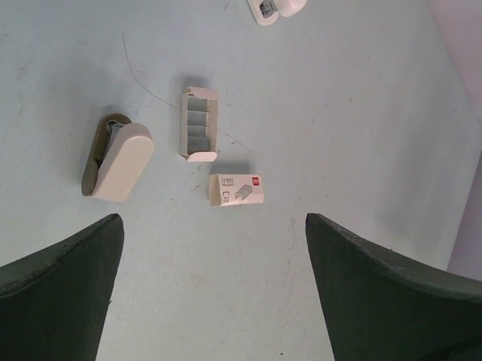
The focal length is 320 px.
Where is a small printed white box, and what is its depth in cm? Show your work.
Pixel: (236, 189)
Edges: (236, 174), (236, 204)
Size in the image = 204 - 174 = 30 px
Real size ~ 2.9 cm
Depth = focal length * real size / size in the image = 320 * 2.9 / 30 = 30.9 cm
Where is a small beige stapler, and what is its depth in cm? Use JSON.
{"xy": [118, 159], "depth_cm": 20.7}
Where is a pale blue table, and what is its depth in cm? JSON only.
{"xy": [348, 135], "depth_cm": 44.6}
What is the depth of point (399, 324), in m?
0.07
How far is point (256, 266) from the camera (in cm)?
37.0
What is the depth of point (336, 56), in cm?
40.6
